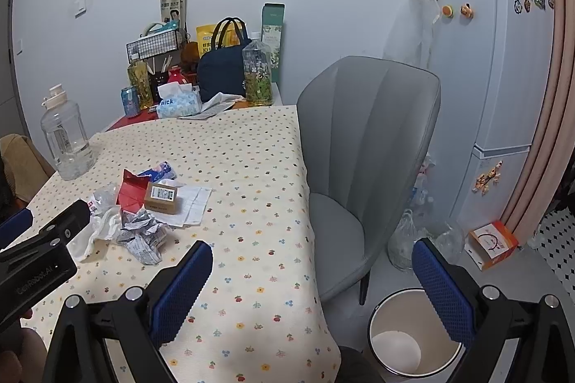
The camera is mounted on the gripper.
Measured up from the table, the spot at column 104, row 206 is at 4 centimeters.
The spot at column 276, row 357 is 0 centimeters above the table.
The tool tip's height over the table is 14 centimeters.
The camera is 24 centimeters above the table.
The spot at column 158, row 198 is 5 centimeters above the table.
